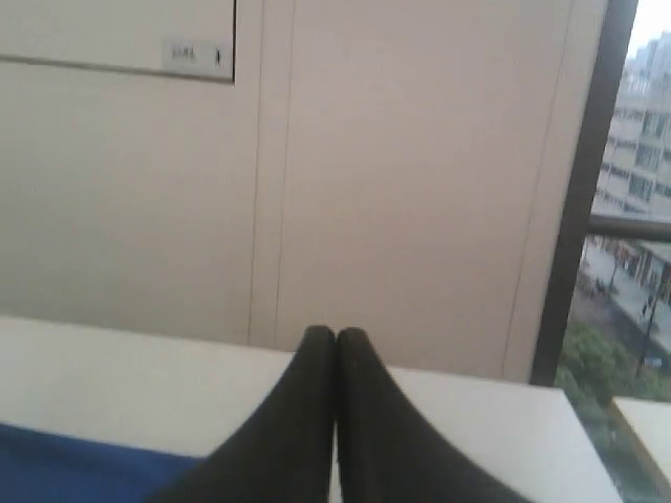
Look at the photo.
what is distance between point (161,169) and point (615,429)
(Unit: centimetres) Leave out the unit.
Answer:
88.4
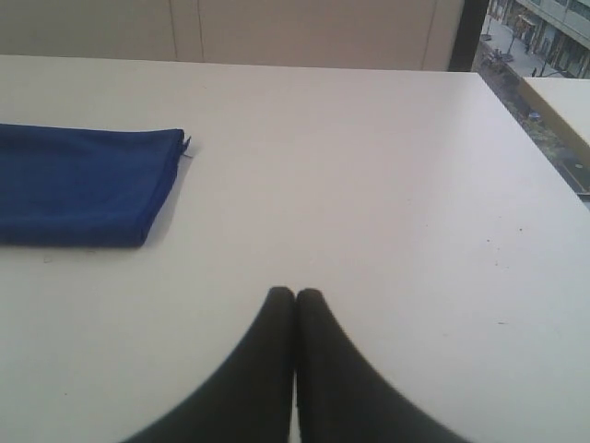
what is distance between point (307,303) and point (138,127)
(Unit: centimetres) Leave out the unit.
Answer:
47.2
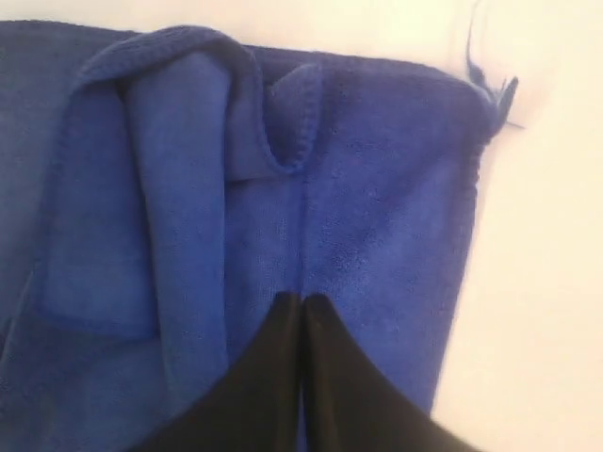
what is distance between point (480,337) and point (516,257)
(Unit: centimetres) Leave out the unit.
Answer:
3.4
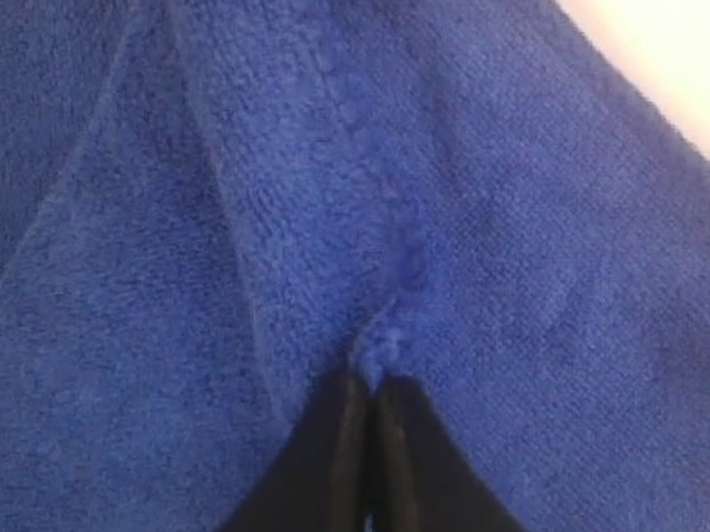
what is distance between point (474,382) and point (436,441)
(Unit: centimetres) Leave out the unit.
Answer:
5.4
